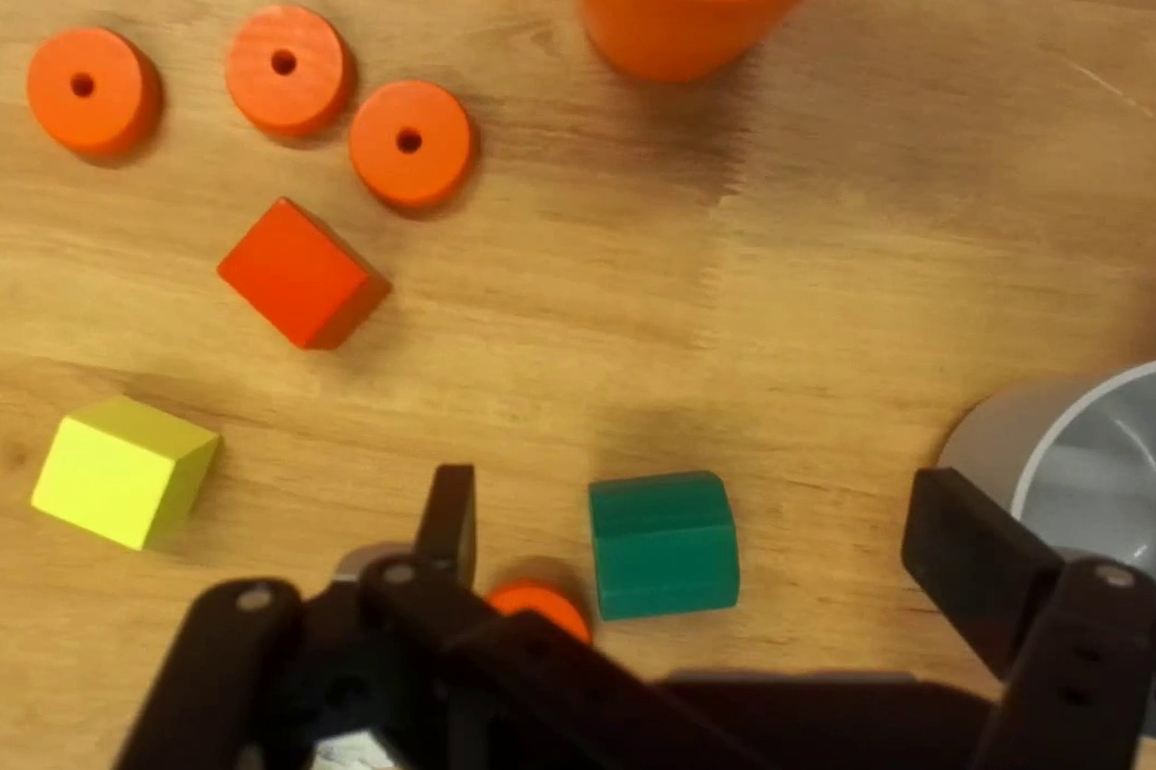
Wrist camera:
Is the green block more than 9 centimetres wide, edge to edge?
no
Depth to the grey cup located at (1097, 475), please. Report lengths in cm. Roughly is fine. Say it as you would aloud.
twenty-five centimetres
